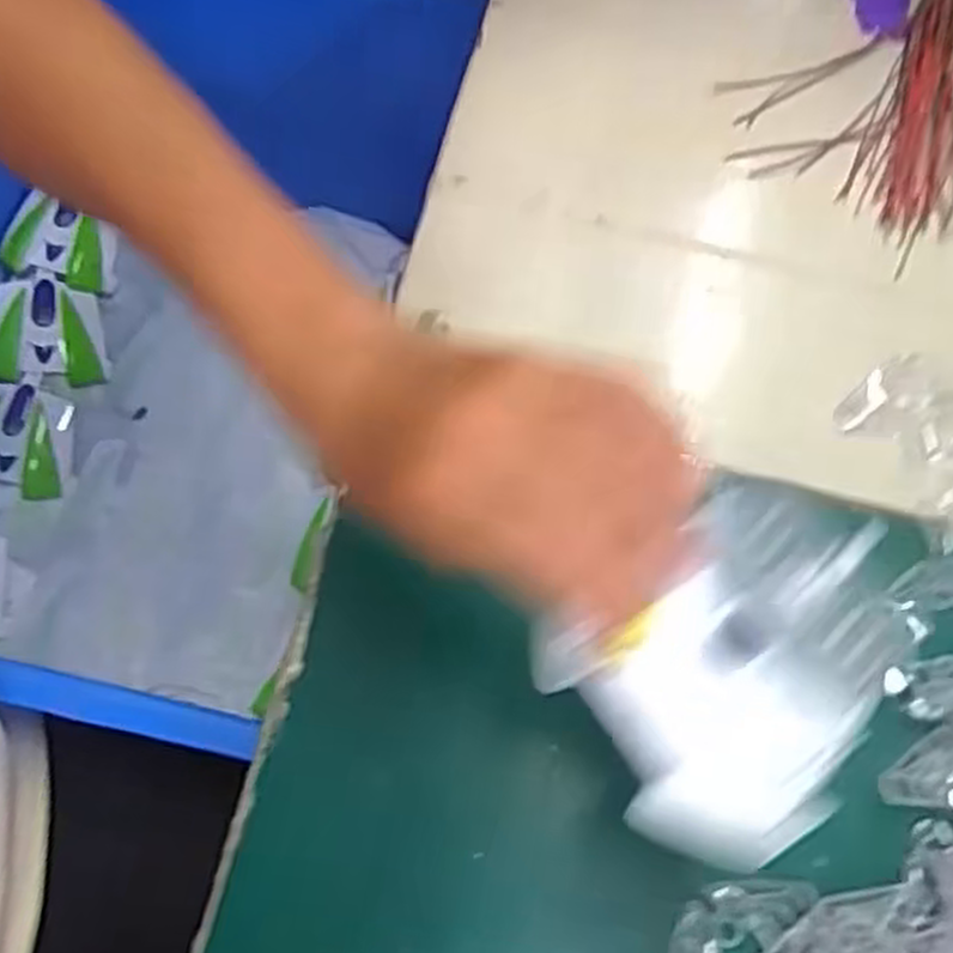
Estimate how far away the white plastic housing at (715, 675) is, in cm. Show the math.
Edges: (611, 742), (885, 530)
Real size: about 11.0 cm
Size in pixels = sqrt((885 - 611)^2 + (742 - 530)^2) = 346 px
Focal length: about 950 px
Depth = focal length * real size / size in pixels = 950 * 11.0 / 346 = 30.2 cm
